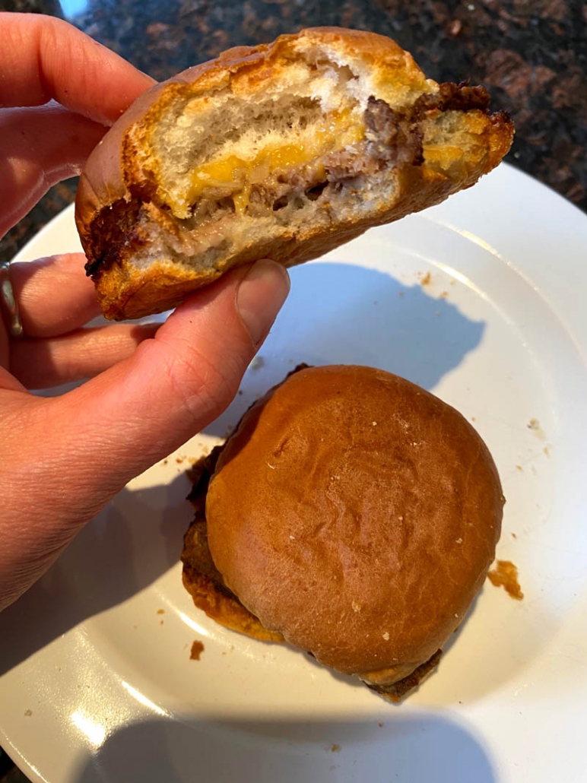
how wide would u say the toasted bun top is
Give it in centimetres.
7.4 centimeters
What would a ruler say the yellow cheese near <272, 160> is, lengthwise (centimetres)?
3.8 centimeters
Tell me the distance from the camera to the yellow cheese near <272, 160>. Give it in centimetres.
14.9 centimeters
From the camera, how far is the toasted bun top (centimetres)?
16.9 centimeters
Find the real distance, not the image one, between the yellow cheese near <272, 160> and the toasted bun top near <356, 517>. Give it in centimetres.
8.1 centimeters
